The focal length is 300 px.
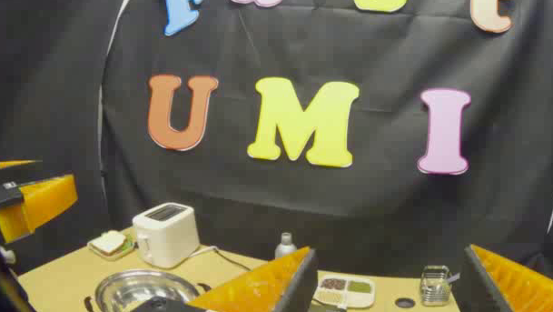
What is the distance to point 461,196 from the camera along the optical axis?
2.517 feet

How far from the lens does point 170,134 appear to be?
43.38 inches

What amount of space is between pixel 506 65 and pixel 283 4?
84.9 centimetres

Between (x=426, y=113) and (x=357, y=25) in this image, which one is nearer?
(x=426, y=113)

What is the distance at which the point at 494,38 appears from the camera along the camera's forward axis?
0.693m

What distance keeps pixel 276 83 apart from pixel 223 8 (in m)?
0.443

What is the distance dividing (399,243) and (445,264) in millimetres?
184

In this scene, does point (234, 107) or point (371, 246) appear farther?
point (234, 107)

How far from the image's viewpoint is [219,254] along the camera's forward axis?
961mm

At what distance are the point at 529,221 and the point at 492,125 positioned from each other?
1.292 ft

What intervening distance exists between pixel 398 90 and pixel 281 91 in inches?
15.59

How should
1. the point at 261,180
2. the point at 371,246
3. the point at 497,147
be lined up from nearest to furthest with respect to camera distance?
1. the point at 497,147
2. the point at 371,246
3. the point at 261,180

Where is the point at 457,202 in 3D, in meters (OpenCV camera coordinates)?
(0.547, 0.175, 0.774)

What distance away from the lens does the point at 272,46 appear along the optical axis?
1.008 metres

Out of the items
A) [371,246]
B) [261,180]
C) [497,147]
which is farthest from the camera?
[261,180]

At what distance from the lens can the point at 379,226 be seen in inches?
34.52

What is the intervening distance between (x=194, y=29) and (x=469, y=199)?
1.246 meters

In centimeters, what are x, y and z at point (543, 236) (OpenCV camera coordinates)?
(83.8, 33.8, 63.2)

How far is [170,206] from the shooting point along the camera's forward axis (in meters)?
0.964

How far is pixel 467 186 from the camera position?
759 millimetres

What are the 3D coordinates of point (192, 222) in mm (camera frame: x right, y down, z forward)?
(-302, 249, 958)

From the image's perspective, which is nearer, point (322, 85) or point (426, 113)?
point (426, 113)

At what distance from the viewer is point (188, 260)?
892 millimetres
